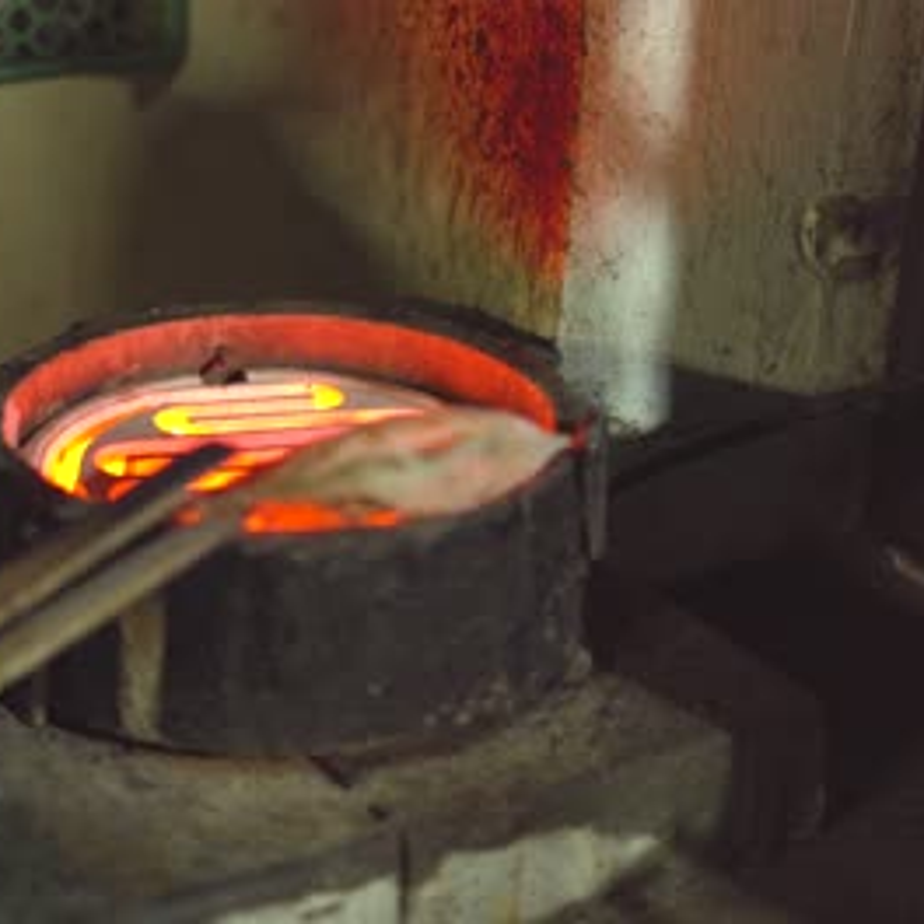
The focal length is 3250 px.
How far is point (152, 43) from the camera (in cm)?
151.1
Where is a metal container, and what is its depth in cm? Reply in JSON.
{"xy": [348, 582], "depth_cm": 99.6}
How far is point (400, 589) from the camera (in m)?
1.00
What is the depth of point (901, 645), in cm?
122.5
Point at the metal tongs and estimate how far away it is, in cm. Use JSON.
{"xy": [127, 579], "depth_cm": 93.9}
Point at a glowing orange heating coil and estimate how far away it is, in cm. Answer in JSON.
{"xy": [225, 418], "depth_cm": 114.1}
